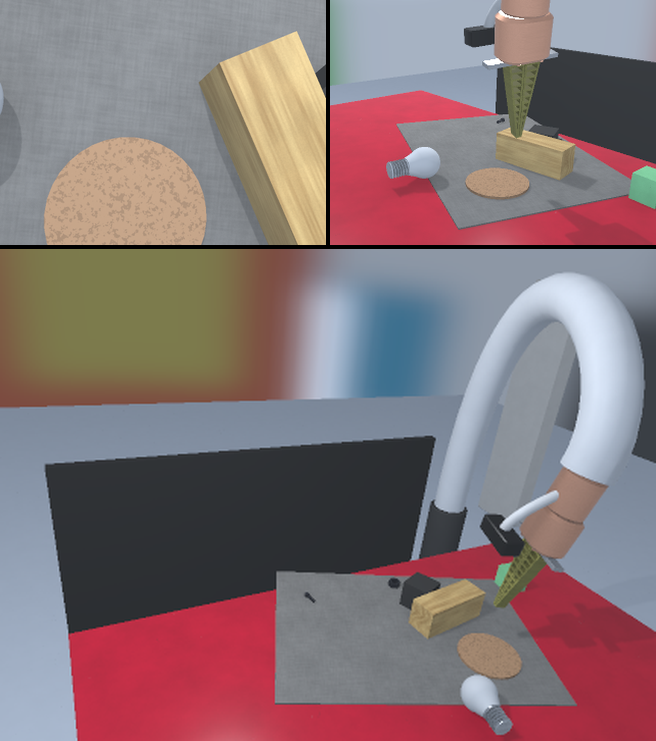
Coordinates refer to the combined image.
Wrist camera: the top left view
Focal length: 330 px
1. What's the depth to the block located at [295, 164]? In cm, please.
16.3 cm
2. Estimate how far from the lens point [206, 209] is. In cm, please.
20.5 cm
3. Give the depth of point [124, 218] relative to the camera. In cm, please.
19.5 cm
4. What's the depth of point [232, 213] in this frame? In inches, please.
8.1 in
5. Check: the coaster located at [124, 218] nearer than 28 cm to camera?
Yes
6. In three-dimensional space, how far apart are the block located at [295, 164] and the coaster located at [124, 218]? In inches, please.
4.0 in
